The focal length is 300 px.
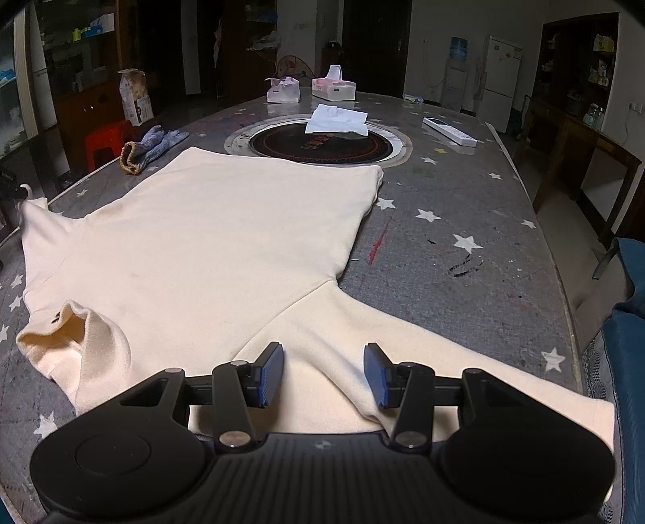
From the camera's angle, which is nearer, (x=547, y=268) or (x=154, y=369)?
(x=154, y=369)

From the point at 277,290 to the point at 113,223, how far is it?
0.213 meters

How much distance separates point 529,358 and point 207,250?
26.3 cm

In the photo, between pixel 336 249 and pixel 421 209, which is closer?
pixel 336 249

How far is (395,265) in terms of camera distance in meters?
0.236

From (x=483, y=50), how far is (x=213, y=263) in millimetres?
4827

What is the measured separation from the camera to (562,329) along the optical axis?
0.190 meters

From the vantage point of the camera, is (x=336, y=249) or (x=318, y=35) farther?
(x=318, y=35)

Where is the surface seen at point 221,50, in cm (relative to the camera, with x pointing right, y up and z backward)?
(-127.6, 291.5, -282.3)

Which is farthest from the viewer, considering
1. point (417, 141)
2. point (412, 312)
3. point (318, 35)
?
point (318, 35)

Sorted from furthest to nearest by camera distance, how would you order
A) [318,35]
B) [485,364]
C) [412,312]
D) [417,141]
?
1. [318,35]
2. [417,141]
3. [412,312]
4. [485,364]

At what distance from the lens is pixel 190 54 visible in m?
3.438

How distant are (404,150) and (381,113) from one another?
10.65 inches

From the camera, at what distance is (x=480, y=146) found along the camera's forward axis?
1.715 feet

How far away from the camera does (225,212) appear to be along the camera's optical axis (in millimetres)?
274

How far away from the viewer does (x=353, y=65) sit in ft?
12.440

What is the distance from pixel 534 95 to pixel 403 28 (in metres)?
2.206

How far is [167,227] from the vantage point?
0.256 meters

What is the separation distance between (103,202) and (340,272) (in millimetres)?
333

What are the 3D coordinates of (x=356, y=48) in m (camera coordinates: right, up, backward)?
(0.540, 3.567, -3.608)

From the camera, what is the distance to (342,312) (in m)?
0.183

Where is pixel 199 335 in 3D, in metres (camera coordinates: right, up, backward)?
(-0.075, -0.034, -0.172)

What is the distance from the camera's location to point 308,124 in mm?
526
